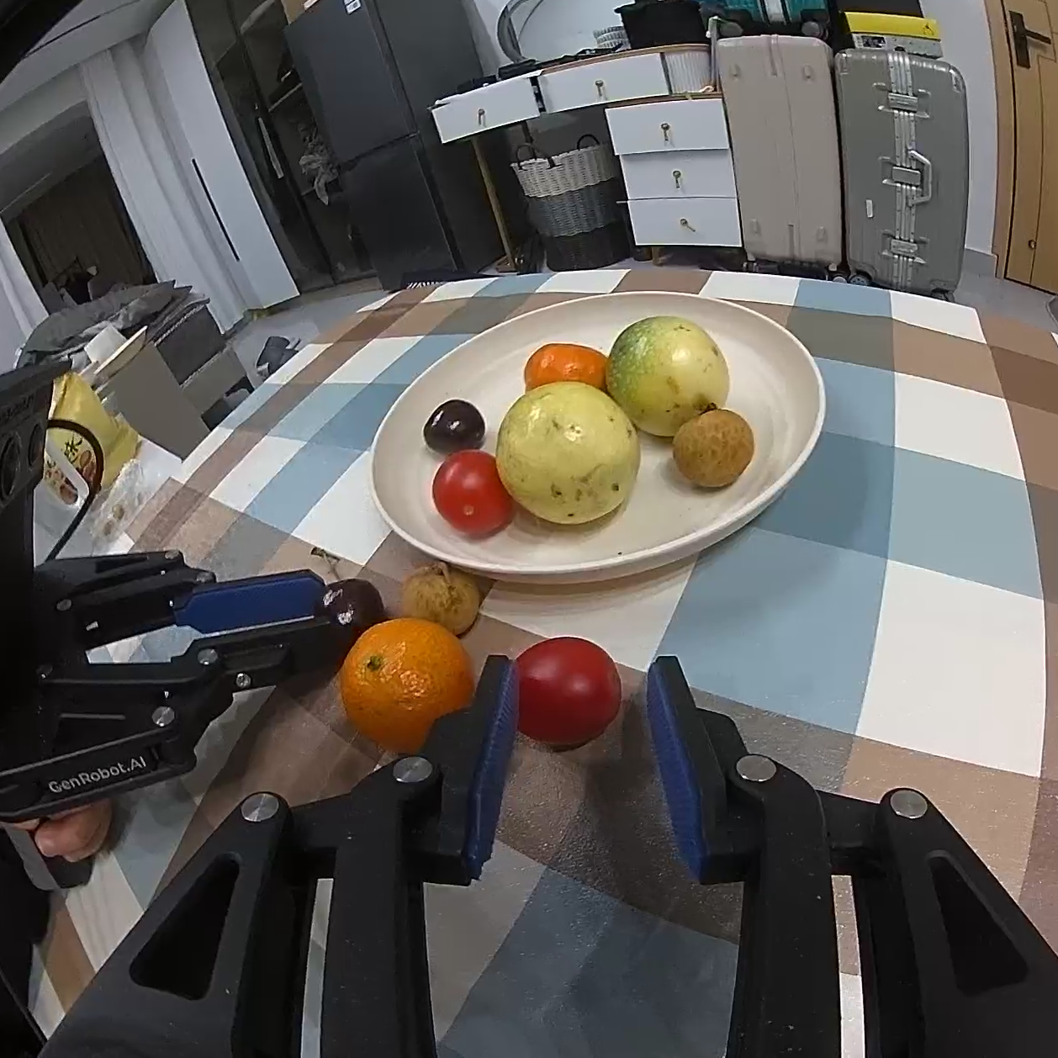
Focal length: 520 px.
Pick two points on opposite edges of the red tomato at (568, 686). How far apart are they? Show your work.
Real size ≈ 3.2 cm
Edges: (565, 636), (572, 749)
Apparent size = √((572 - 565)² + (749 - 636)²) = 113 px
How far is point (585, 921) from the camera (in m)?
0.118
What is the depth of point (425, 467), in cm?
25.1
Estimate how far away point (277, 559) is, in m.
0.252
